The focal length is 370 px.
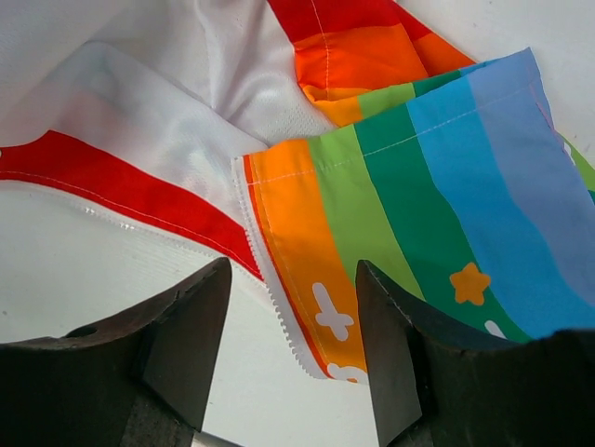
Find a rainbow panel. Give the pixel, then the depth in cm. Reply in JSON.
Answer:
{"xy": [418, 187], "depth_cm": 21.1}

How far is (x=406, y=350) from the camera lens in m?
0.073

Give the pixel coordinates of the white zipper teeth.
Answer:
(278, 312)

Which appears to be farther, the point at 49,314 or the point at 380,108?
the point at 49,314

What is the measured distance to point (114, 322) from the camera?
8.3 cm

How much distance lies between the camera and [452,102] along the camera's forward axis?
209 mm

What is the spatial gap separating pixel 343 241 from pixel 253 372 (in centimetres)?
16.4

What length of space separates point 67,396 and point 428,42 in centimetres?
24.0

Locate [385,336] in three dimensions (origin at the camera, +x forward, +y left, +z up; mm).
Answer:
(94, -21, -30)

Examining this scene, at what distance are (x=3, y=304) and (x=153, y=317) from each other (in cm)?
33.0

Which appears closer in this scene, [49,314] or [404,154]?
[404,154]

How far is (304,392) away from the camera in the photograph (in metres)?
0.302

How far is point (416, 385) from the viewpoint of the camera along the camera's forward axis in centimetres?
6.6

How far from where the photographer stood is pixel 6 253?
0.995 ft

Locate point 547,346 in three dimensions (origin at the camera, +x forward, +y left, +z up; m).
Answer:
(0.036, -0.024, -0.013)

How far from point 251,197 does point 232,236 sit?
37 millimetres

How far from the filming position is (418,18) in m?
0.217

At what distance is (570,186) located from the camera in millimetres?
216
